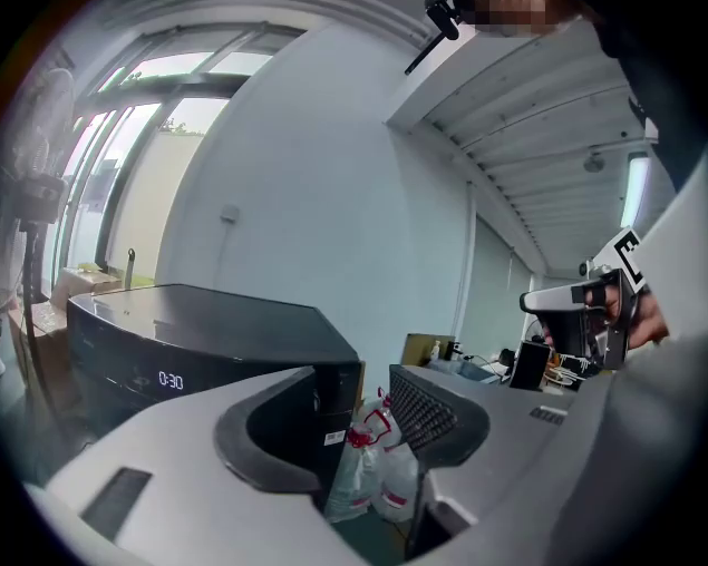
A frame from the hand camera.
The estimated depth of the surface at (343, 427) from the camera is 10.1 inches.
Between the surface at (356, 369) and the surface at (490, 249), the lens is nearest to the surface at (356, 369).
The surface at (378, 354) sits 45.3 inches from the camera.
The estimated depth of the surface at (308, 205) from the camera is 35.7 inches.
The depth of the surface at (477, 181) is 58.2 inches.
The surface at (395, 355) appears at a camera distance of 47.7 inches.
